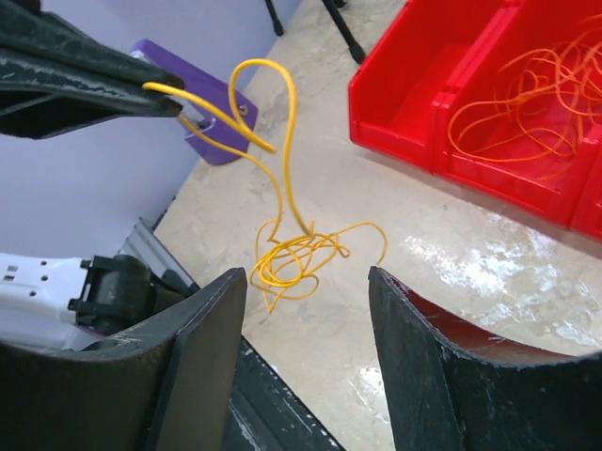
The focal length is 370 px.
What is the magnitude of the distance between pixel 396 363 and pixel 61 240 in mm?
728

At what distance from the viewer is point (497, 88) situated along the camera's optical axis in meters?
0.321

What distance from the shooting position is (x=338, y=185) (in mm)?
456

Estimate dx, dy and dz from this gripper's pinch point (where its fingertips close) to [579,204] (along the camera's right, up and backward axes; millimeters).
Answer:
(186, 36, -99)

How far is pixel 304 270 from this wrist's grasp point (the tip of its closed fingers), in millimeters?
285

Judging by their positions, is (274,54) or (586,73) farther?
(274,54)

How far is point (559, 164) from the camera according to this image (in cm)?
30.7

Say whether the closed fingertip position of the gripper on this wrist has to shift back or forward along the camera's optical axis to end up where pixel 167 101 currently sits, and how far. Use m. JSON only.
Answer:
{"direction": "back", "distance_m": 0.024}

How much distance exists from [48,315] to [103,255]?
1.158ft

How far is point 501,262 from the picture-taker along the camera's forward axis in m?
0.308

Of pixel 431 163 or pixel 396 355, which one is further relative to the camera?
pixel 431 163

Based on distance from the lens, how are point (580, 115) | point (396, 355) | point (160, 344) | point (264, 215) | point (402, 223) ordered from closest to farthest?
point (160, 344)
point (396, 355)
point (580, 115)
point (402, 223)
point (264, 215)

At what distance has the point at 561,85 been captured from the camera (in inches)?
11.27

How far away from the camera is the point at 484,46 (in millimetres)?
306

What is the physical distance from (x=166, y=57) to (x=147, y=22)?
0.518 feet

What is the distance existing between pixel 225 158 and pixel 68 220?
1.016ft

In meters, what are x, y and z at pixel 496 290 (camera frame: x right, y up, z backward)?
(0.154, -0.049, -0.303)

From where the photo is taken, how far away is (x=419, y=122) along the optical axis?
413 millimetres

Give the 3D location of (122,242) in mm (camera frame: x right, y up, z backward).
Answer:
(-368, -23, -729)

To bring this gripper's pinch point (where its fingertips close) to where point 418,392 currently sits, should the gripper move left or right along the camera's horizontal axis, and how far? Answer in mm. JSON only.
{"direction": "right", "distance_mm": 26}

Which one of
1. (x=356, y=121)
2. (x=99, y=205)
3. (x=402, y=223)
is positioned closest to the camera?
(x=402, y=223)

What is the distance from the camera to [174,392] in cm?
7.2

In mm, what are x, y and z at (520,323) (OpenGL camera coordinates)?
(164, -71, -283)

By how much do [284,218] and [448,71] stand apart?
0.859ft

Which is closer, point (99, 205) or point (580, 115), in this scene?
point (580, 115)

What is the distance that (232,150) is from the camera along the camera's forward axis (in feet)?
1.818

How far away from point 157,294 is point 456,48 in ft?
1.528
